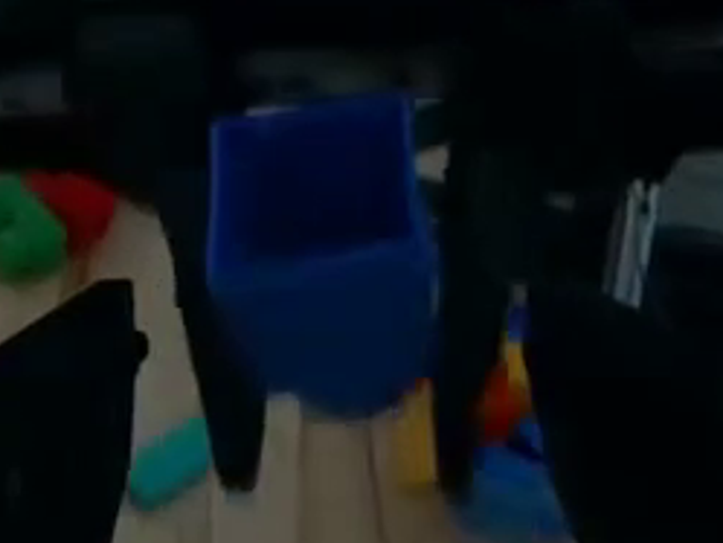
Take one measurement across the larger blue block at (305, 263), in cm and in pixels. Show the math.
Physical span ≈ 3.3 cm
Edge pixels: (211, 277), (430, 246)
Span in pixels = sqrt((430 - 211)^2 + (277 - 246)^2) = 221 px
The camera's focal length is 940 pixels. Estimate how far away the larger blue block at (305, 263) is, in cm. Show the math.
Distance from the camera = focal length * physical span / span in pixels = 940 * 3.3 / 221 = 14.0 cm
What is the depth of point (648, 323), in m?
0.092
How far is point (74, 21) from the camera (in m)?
0.184
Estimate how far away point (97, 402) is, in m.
0.087
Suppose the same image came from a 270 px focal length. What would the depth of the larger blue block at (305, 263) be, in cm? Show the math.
Distance from the camera = focal length * physical span / span in pixels = 270 * 3.3 / 221 = 4.0 cm
